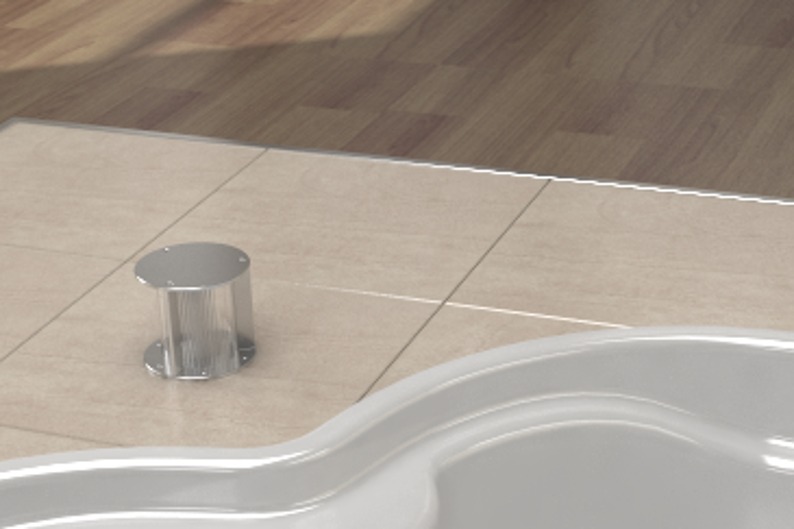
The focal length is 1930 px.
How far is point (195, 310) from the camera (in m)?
2.462
